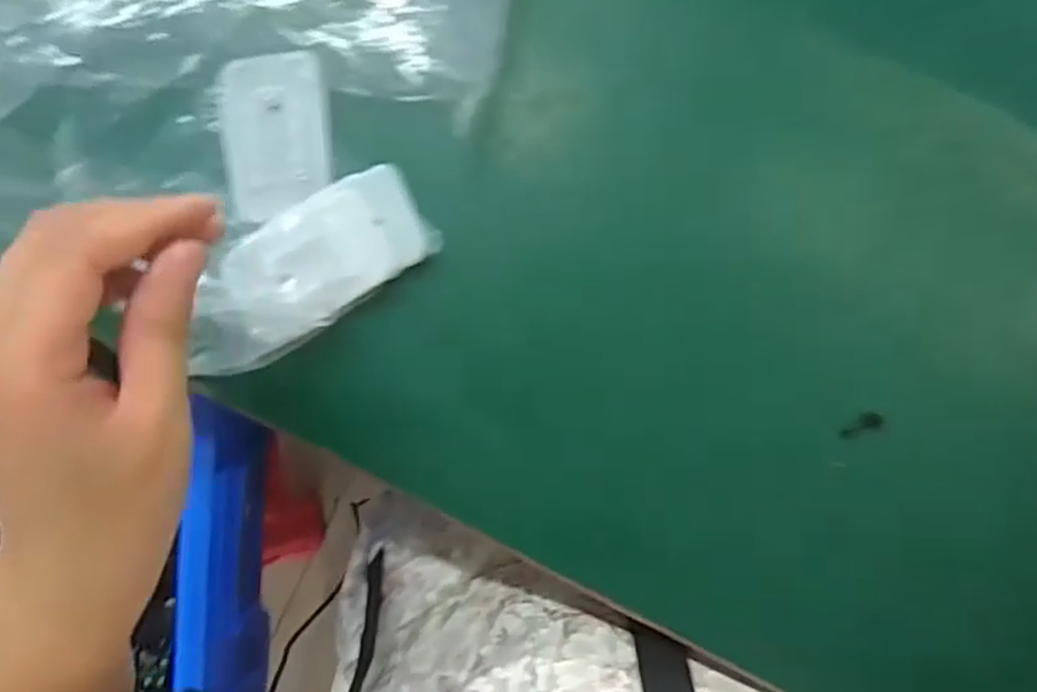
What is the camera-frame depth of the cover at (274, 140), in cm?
33.1
